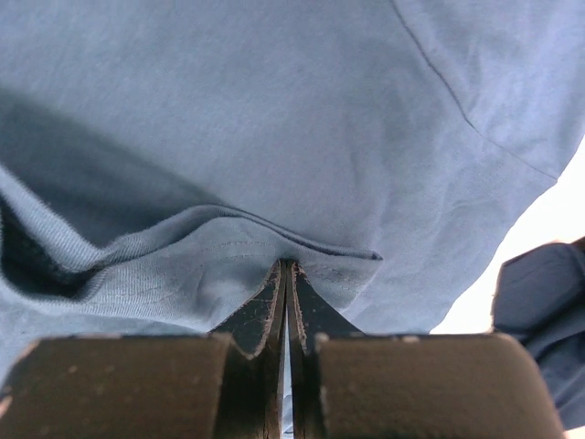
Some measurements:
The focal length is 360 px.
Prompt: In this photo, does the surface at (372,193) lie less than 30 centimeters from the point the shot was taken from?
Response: yes

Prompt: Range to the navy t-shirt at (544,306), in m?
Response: 0.230 meters

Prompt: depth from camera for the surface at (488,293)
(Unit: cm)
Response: 22.7 centimeters

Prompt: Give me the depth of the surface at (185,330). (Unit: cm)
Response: 15.0 centimeters

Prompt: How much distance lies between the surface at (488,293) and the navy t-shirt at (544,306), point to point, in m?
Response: 0.040 meters

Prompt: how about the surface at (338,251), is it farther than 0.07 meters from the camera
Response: yes

